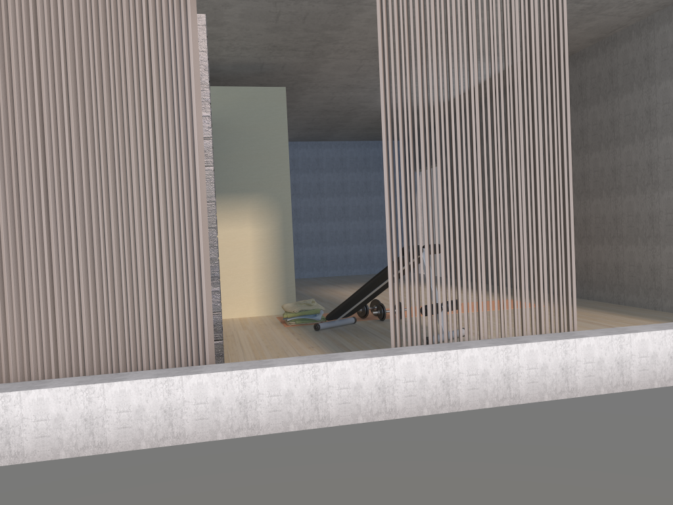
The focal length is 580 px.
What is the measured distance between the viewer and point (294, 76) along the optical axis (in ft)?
22.8

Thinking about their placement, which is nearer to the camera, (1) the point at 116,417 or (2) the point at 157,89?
(1) the point at 116,417

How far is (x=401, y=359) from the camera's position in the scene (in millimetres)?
2849

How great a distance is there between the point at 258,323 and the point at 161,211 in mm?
3255

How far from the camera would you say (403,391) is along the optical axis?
285cm

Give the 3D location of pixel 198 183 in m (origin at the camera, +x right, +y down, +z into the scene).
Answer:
(-0.67, -0.34, 2.82)

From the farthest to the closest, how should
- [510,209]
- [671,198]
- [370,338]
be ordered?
[671,198] > [370,338] > [510,209]

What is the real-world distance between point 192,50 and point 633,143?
15.3ft

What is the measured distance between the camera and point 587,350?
308cm

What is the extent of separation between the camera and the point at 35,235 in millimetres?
2682

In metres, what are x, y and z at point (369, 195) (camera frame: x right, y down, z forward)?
(0.69, -1.18, 12.13)

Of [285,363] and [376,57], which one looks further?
[376,57]

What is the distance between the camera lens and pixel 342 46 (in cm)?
592

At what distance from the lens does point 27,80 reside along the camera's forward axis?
2648mm

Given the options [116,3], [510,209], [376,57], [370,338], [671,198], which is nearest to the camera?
[116,3]

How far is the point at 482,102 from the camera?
3.14m

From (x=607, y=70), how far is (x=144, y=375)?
556 centimetres

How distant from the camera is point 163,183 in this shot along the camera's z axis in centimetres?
280

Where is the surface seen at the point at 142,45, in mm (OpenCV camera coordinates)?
(-921, -984, 2765)

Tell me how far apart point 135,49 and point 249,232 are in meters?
3.71

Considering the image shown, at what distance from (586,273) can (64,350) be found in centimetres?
559

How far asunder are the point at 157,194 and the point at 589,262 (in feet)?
17.1

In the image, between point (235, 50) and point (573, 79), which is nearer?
point (235, 50)
